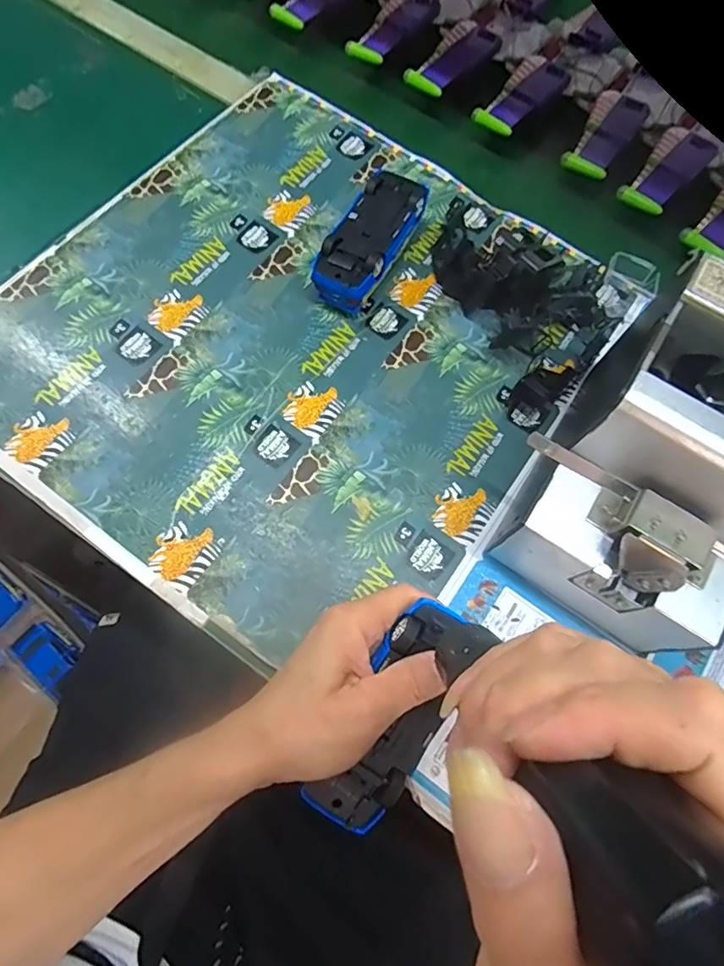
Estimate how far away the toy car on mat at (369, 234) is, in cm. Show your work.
Edges: (406, 178), (325, 304)
True size ≈ 12.7 cm
Apparent size = √((406 − 325)² + (304 − 178)²) = 150 px
Focal length ≈ 520 px
Depth = focal length × true size / apparent size = 520 × 12.7 / 150 = 44.0 cm
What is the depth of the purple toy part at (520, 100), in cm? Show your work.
Edges: (555, 63), (488, 131)
True size ≈ 9.4 cm
Apparent size = √((555 − 488)² + (131 − 63)²) = 95 px
Depth = focal length × true size / apparent size = 520 × 9.4 / 95 = 51.5 cm
